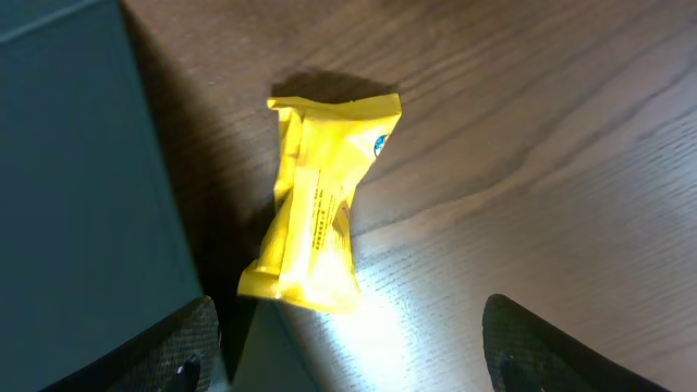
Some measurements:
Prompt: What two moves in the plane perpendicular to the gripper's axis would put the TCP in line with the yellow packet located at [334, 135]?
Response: 1 cm to the left / 3 cm up

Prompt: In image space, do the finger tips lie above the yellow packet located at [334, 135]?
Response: no

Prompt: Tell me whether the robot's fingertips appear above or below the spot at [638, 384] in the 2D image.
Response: above

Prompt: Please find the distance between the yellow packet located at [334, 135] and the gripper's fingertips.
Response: 9 cm

